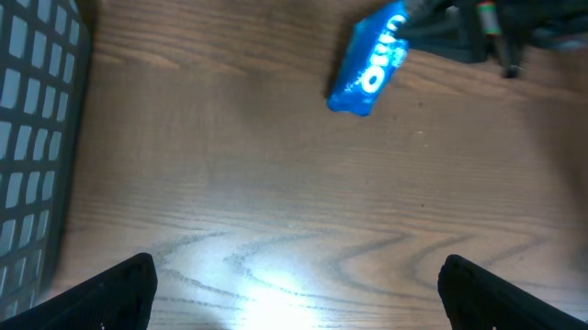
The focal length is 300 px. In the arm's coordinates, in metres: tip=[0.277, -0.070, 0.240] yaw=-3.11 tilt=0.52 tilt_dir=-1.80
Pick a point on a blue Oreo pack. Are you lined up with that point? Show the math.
Blue Oreo pack: pixel (377, 53)
Going straight down, the gripper lands at: (262, 203)
Error right in the image: about 0.108 m
Error up in the image: about 0.155 m
Image right, in the arm's axes = (cos(yaw), sin(yaw)) = (cos(-3.11), sin(-3.11)) = (-1.000, -0.032)
Image up, in the arm's axes = (-sin(yaw), cos(yaw)) = (0.032, -1.000)
Move = error right * image right + error up * image up = 0.108 * (-1.000, -0.032) + 0.155 * (0.032, -1.000) = (-0.103, -0.158) m
Goal = tip + move = (0.277, -0.070) + (-0.103, -0.158) = (0.174, -0.228) m
Distance to move = sqrt((-0.103)^2 + (-0.158)^2) = 0.189 m
Lined up (within 0.02 m)? 0.189 >= 0.02, so no
